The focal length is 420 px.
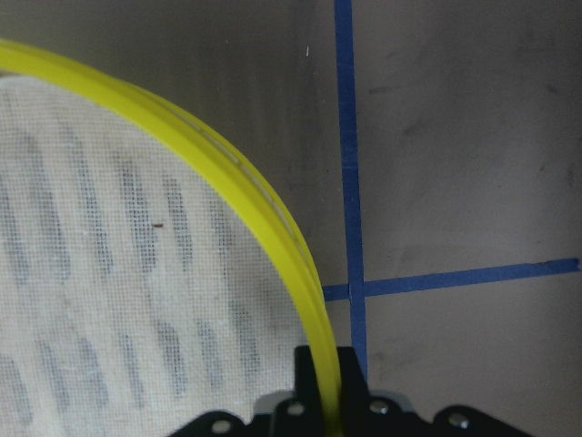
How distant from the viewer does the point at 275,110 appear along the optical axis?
23.9 cm

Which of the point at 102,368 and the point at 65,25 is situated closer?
the point at 102,368

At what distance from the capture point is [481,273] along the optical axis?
0.274 metres

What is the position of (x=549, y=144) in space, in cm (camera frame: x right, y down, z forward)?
(16.0, -4.5, 26.5)

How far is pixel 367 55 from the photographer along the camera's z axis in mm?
241

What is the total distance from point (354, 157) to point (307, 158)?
0.028 m

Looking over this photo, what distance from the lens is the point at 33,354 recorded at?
0.169m

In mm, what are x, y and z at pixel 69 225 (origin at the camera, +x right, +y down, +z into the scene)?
(-85, 4, 158)

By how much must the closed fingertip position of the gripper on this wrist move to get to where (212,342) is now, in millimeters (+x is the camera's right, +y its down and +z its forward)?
(-44, -10, 8)

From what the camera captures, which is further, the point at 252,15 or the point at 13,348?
the point at 252,15

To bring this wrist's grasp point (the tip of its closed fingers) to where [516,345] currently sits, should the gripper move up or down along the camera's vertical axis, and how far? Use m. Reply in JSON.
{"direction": "down", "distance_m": 0.029}

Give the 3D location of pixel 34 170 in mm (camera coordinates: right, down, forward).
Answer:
(-98, -17, 156)

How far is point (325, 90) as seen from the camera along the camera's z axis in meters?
0.241

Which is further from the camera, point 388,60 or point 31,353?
point 388,60

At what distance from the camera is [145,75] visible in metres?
0.227

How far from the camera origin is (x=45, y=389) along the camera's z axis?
0.562ft

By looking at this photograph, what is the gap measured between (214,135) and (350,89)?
0.083 metres

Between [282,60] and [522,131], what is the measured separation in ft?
0.507

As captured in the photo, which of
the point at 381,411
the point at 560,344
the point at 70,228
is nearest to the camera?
the point at 381,411

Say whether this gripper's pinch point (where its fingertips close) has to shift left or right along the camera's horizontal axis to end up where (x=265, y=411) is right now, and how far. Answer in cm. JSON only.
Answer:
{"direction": "left", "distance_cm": 2.0}

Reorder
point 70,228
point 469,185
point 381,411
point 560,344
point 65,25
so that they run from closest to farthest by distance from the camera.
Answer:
point 381,411, point 70,228, point 65,25, point 469,185, point 560,344

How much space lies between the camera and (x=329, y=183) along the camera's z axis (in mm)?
250

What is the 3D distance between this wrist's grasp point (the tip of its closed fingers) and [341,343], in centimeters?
11.3

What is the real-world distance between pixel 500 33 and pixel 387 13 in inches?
2.77

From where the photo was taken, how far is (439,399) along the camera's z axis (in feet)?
0.937

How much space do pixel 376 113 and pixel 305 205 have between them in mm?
68

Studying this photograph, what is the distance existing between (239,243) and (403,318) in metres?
0.151
